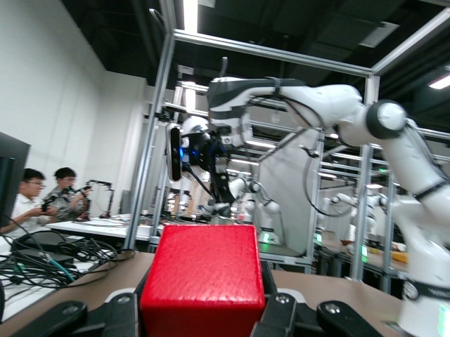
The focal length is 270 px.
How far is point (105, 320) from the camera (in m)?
0.102
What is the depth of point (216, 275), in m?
0.127
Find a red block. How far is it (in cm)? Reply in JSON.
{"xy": [204, 291], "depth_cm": 12.0}
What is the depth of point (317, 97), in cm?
68.3
